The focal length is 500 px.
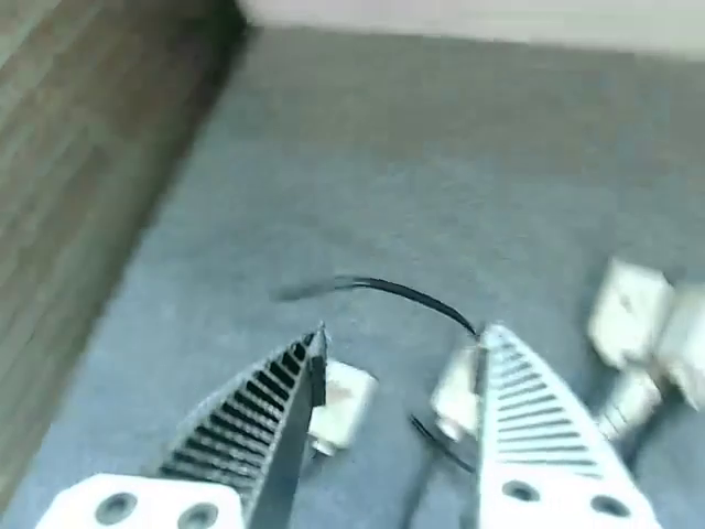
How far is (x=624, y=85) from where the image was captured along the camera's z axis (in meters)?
0.394

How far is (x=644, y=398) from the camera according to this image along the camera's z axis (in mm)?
281

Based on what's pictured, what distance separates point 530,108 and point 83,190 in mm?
395

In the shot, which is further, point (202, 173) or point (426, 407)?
point (202, 173)

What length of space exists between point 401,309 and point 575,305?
0.117m

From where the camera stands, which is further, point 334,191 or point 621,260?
point 334,191

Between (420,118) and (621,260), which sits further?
(420,118)

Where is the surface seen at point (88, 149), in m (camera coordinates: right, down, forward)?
(-0.233, -0.105, 0.443)

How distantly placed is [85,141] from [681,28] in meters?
0.486

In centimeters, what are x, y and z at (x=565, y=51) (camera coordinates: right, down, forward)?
(18.2, -18.4, 42.5)

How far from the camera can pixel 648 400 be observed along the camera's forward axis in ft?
0.923

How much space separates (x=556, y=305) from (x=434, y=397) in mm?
102

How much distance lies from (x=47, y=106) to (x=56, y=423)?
10.24 inches

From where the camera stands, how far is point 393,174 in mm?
425

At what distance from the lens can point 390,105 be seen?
0.459m

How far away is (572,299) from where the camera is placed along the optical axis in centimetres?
33.3

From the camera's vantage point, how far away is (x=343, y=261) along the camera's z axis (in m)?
0.402

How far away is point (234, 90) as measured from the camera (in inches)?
21.21

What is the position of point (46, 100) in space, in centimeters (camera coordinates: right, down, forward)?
(-24.4, -13.4, 39.9)

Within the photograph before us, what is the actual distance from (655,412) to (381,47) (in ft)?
1.295

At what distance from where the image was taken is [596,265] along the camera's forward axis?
33.8 cm
